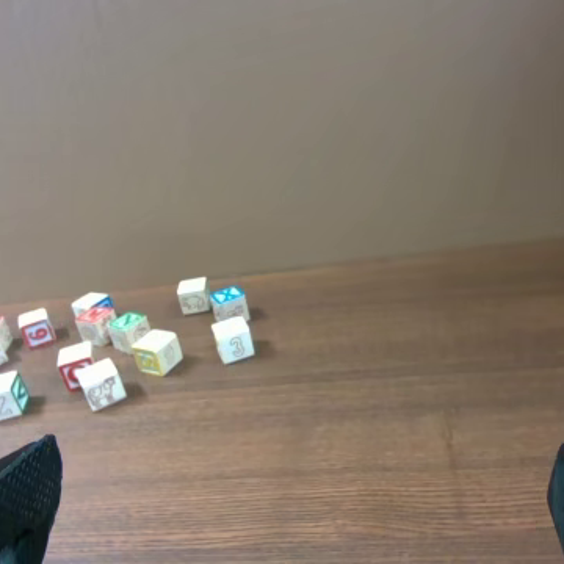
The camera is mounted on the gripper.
Q1. What's the left-right separation from the fingertips to the baseball cube at pixel (2,392)? Give it in cm. Just the number. Use signs: + is right.
A1. -25.9

Q2. Give the depth of the baseball cube at pixel (2,392) relative to the camera. Give it in cm. Just the number.
A2. 42.8

